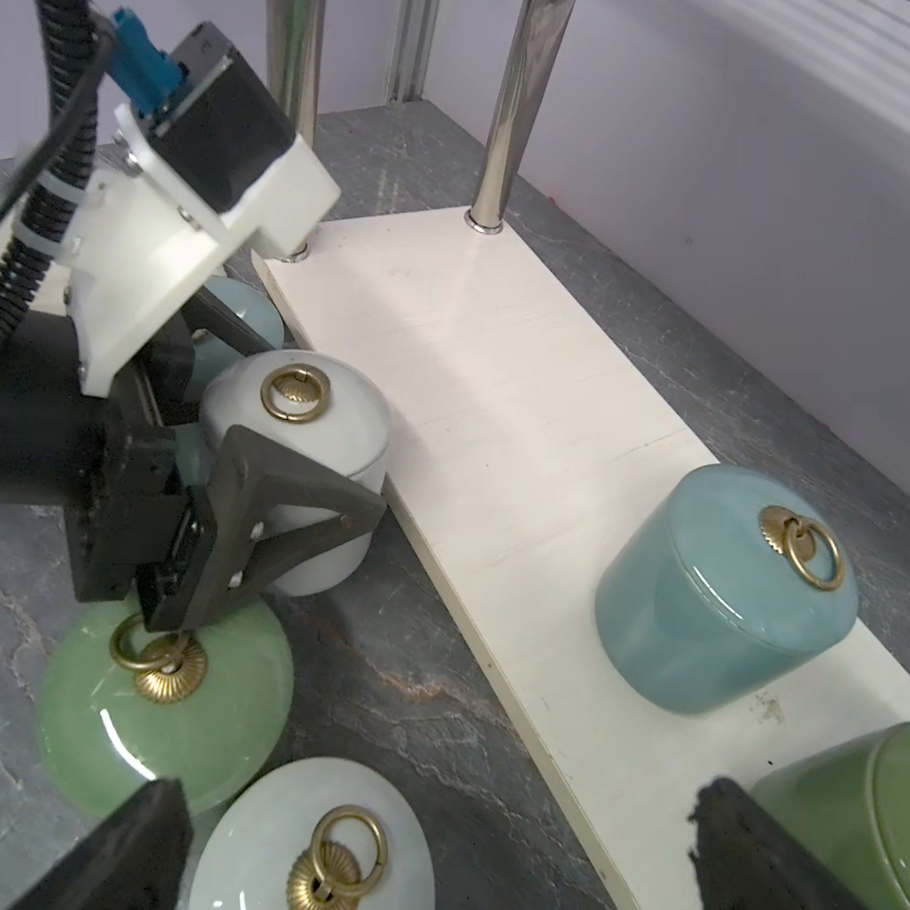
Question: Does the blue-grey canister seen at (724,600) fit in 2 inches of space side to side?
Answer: no

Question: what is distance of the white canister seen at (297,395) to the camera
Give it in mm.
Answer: Close to 222 millimeters.

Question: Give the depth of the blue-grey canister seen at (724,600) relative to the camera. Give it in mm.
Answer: Somewhere near 207 millimeters.

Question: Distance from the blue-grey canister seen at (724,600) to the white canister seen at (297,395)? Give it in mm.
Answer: About 169 millimeters.

